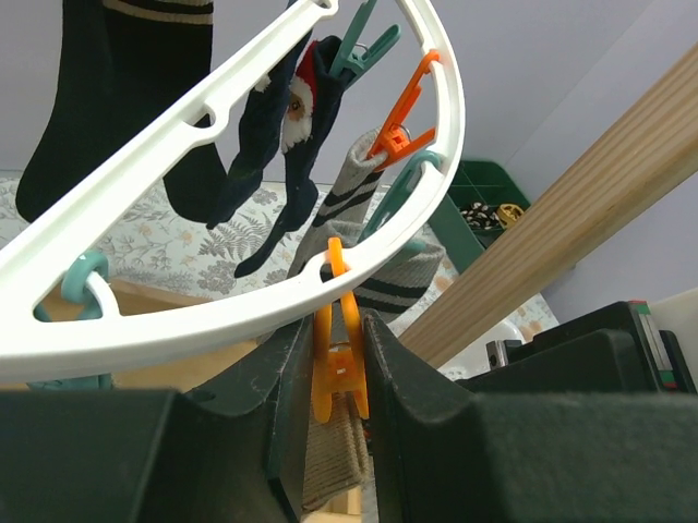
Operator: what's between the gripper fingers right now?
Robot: an orange clothespin hanging from the white rack is between the fingers.
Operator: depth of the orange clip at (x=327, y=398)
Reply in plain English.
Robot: The z-distance from the camera to the orange clip at (x=327, y=398) is 142 mm.
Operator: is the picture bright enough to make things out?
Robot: yes, it's evenly lit and clear enough to make out the main objects.
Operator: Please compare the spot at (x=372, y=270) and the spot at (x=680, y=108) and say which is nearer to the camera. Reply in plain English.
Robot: Between the spot at (x=372, y=270) and the spot at (x=680, y=108), the one that comes first in depth is the spot at (x=372, y=270).
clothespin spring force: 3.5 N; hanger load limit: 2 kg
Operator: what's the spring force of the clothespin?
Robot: 3.5 N
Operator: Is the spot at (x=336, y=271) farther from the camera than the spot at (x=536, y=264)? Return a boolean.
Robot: false
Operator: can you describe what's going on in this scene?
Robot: a dark gripper is reaching up to a curved white drying hanger with socks clipped to it by orange and teal clothespins. behind it there's a surface with a leafy floral pattern, a green container and plain pale walls. a wooden pole cuts diagonally across the right side.
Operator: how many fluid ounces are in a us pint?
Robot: 16 fluid ounces
